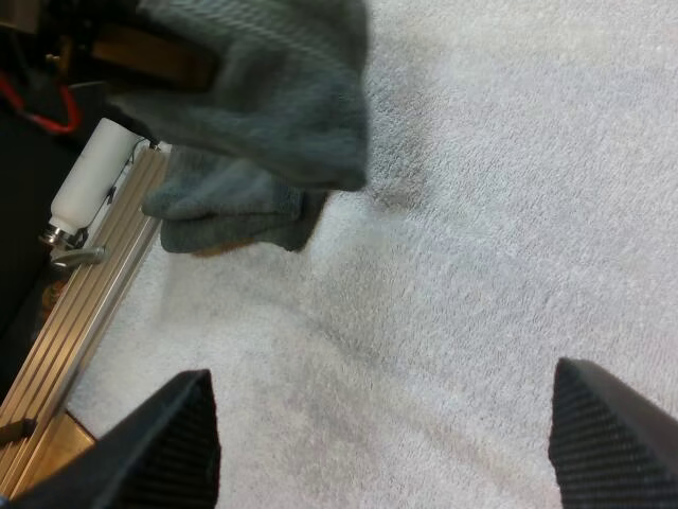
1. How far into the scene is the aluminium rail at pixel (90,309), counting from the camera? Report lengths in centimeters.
~58.8 cm
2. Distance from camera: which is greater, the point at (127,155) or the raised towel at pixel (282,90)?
the point at (127,155)
